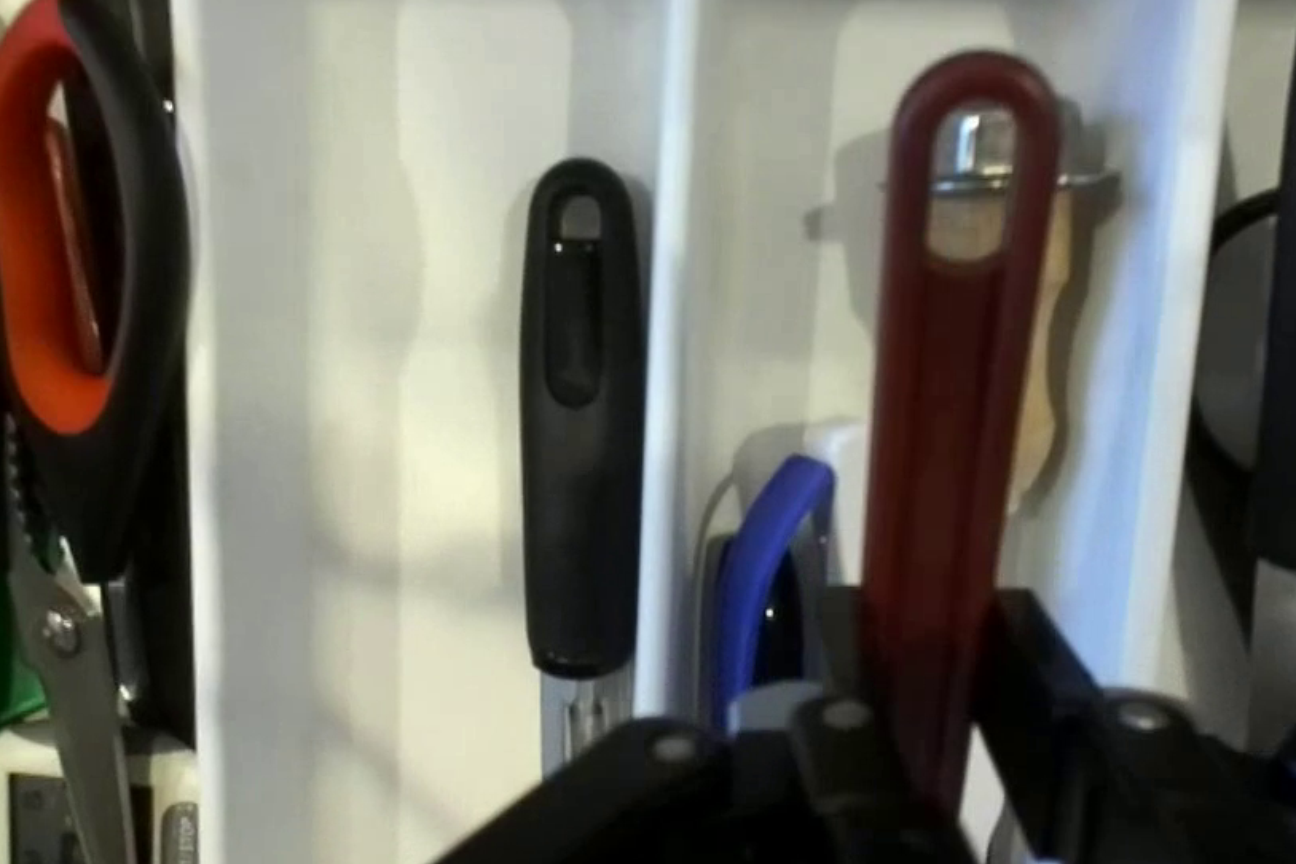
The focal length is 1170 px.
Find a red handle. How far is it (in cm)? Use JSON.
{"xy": [942, 472], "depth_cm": 15.0}
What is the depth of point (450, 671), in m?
0.283
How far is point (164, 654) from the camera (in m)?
0.265
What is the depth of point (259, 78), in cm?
23.6
